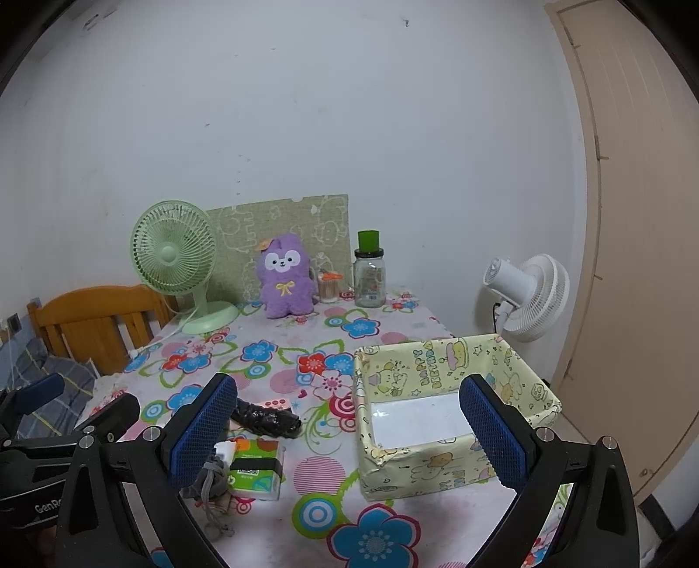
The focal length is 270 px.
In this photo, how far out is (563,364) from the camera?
992mm

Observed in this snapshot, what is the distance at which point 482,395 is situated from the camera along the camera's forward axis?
0.089 m

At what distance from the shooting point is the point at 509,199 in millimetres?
760

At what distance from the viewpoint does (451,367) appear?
0.323 meters

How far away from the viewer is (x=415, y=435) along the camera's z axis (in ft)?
0.936

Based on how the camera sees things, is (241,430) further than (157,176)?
No

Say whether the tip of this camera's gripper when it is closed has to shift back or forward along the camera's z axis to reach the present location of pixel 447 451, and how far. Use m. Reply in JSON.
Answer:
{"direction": "forward", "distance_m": 0.045}

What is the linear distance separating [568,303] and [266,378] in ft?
4.159

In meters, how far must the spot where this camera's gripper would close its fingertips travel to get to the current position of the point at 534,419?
0.185

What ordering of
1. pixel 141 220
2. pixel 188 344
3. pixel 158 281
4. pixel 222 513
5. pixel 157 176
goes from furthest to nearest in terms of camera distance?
pixel 157 176, pixel 188 344, pixel 158 281, pixel 141 220, pixel 222 513

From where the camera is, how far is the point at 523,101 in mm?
623

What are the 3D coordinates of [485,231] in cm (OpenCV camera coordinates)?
(45.7, -22.6, 79.1)

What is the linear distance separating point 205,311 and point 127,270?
0.376 metres

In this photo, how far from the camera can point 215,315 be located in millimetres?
627

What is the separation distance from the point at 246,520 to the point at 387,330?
17.28 inches

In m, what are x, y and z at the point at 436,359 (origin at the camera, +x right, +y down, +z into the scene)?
(0.111, 0.075, 0.320)

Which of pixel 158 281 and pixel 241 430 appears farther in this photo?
pixel 158 281

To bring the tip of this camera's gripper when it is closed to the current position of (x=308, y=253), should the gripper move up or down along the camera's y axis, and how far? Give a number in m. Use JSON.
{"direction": "up", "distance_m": 0.167}

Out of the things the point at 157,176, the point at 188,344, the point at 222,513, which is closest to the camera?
the point at 222,513

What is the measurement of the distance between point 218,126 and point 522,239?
106.3cm

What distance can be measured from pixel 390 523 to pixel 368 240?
55.7cm

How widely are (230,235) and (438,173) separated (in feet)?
2.083

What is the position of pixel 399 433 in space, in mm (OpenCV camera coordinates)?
(63, 161, 292)

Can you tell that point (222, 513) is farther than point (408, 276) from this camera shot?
No

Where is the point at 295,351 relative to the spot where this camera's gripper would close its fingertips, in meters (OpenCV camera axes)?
(-0.099, 0.062, 0.370)

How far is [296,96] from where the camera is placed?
579 millimetres

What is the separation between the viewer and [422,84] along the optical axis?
59.7 centimetres
